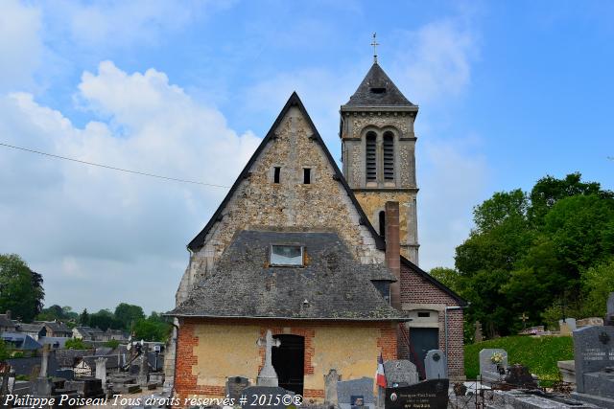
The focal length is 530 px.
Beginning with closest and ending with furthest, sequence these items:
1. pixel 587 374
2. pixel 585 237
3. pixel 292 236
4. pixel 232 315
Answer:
pixel 587 374, pixel 232 315, pixel 292 236, pixel 585 237

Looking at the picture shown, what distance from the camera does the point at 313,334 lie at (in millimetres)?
13547

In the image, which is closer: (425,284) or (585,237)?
(425,284)

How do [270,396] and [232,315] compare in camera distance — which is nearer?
[270,396]

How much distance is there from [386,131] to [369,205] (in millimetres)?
4812

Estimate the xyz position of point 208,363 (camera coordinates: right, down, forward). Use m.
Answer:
(-2.52, 4.08, 13.46)

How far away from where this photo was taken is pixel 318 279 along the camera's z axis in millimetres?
14500

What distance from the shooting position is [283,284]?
560 inches

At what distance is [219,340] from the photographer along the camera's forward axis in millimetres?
13555

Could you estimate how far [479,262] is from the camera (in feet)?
143

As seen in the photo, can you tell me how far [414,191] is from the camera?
3044 centimetres

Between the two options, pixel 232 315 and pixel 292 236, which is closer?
pixel 232 315

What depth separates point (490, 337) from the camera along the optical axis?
42125 millimetres

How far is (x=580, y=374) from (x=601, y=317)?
58.3 feet

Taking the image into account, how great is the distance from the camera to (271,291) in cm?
1395

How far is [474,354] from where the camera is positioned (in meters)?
29.2

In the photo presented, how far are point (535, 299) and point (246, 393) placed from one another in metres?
32.7

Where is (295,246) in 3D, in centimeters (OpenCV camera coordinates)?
(-32, 123, 1534)

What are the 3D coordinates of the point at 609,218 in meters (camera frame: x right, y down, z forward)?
(21.52, 1.02, 37.38)

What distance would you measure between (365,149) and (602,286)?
14869 mm

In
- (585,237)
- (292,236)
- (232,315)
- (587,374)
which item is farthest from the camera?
(585,237)

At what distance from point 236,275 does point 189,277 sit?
193 centimetres

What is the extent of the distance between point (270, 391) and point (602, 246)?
31960 mm
